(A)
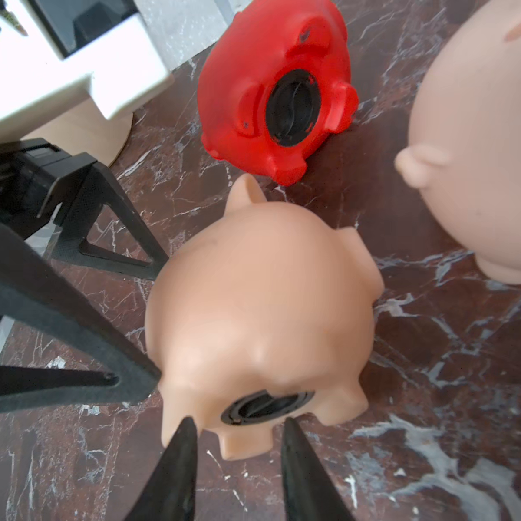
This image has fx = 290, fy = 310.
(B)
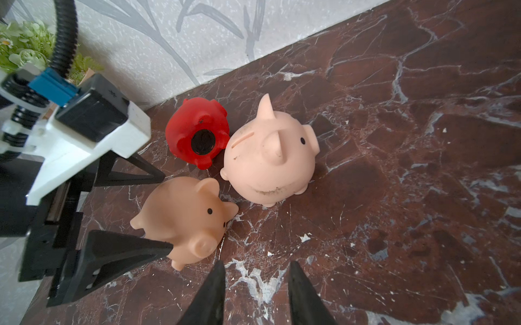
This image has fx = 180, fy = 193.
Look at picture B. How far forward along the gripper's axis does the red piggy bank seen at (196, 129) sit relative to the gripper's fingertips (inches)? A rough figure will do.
9 in

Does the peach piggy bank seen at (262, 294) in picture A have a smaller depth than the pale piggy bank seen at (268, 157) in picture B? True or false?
true

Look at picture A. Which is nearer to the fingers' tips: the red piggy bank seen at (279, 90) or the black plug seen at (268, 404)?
the black plug

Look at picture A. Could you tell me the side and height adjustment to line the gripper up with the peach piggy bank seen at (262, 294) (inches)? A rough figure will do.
right 0 in, up 1 in

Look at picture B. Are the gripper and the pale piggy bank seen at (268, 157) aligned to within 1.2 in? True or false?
true

